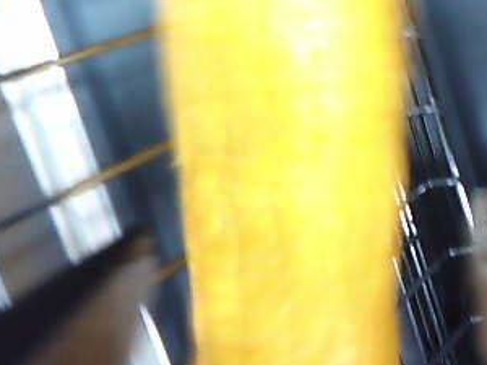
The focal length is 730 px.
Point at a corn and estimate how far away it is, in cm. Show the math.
Pixel: (289, 203)
Edge pixels: (180, 200), (406, 178)
Apparent span = sqrt((406 - 180)^2 + (200 - 178)^2) = 227 px
Actual span: about 4.4 cm
Depth = focal length * actual span / apparent span = 730 * 4.4 / 227 = 14.1 cm
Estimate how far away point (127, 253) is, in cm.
11.3
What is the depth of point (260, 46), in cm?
13.0
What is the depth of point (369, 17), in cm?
13.3
